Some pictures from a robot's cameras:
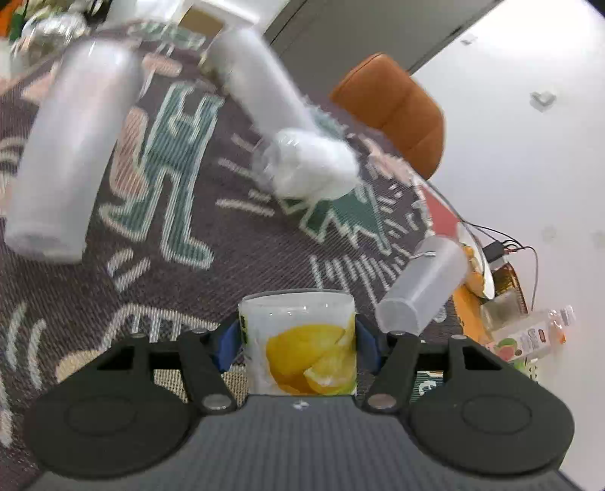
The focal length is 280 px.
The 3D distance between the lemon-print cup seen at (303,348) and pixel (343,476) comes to 73 mm.
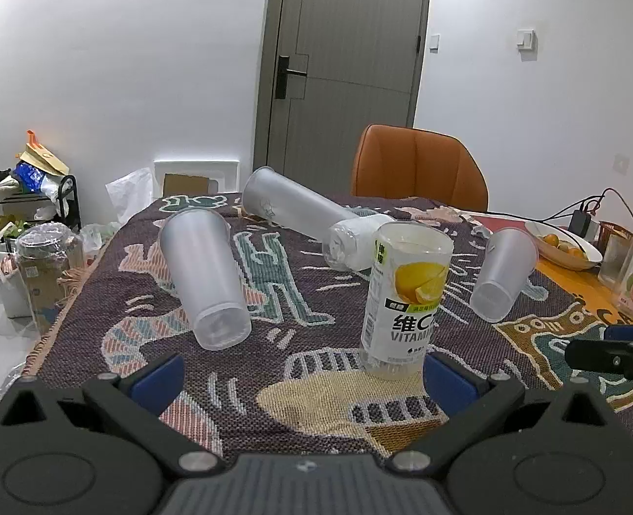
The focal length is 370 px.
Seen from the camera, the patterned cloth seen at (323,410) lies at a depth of 271 mm.
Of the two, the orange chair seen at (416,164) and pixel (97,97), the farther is pixel (97,97).
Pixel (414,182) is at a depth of 1084 mm.
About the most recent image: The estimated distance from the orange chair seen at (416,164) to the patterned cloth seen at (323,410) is 959 mm.
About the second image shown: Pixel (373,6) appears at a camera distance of 1622 mm.
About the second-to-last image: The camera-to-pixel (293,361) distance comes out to 110 mm.
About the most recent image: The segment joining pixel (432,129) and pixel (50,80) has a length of 2065 mm.
